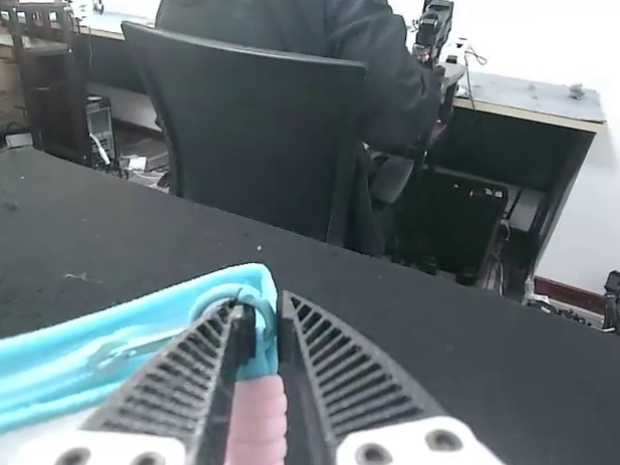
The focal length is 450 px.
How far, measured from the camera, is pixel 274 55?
67.8 cm

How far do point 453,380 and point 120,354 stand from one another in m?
0.278

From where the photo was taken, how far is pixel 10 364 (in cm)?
14.3

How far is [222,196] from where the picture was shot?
2.794ft

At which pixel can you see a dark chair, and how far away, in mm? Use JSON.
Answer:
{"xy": [249, 129], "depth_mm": 759}

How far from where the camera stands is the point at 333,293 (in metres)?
0.430

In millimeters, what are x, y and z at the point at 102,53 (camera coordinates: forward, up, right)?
(1960, 777, -901)

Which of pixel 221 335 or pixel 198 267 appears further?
pixel 198 267

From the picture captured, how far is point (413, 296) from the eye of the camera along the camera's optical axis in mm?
434

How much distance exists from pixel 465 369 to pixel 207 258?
26.1cm

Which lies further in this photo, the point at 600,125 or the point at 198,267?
the point at 600,125

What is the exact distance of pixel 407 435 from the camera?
7.7 cm

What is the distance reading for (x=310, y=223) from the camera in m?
0.834

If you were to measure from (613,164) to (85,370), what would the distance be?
5.048 feet

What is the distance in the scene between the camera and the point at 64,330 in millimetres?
149

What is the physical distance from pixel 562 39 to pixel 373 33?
3.027 ft

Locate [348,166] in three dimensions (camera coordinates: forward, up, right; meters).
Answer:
(0.762, 0.111, 0.065)

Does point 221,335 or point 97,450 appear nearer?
point 97,450
